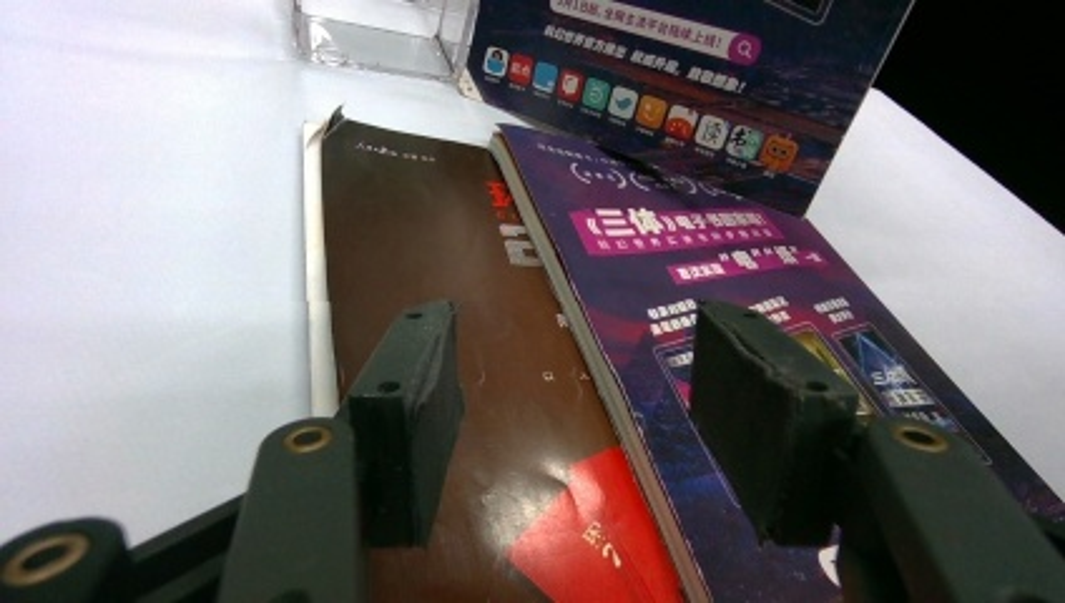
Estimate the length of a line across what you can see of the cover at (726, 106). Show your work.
Real span ≈ 18.0 cm
Opposite edges: (501, 106), (857, 106)
Span in the image = 857 - 501 = 356 px
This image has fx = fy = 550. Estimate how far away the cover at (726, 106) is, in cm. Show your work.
Distance = focal length · real span / span in the image = 550 · 18.0 / 356 = 27.8 cm
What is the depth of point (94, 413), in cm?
12.6
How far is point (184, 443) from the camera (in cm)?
12.8
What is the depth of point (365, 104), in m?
0.25
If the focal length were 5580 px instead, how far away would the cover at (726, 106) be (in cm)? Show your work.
Distance = focal length · real span / span in the image = 5580 · 18.0 / 356 = 282.1 cm
